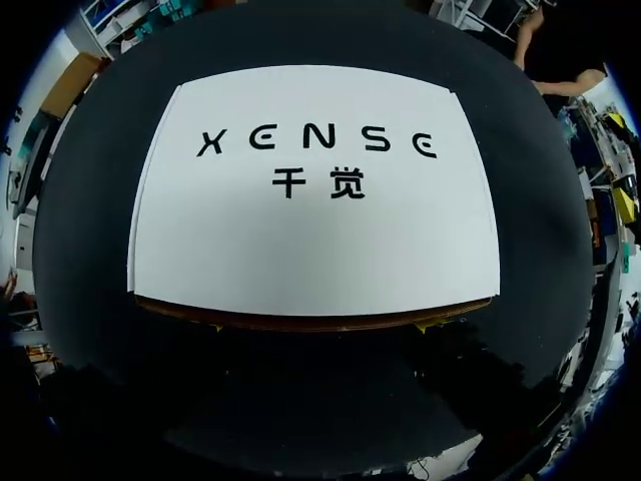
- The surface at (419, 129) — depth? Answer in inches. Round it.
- 3 inches
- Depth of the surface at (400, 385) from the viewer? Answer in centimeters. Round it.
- 11 centimeters
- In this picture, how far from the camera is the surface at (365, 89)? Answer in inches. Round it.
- 3 inches
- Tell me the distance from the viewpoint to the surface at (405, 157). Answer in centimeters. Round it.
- 8 centimeters
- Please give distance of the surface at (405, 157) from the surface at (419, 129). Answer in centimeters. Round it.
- 2 centimeters
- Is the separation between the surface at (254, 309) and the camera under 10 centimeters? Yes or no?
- yes
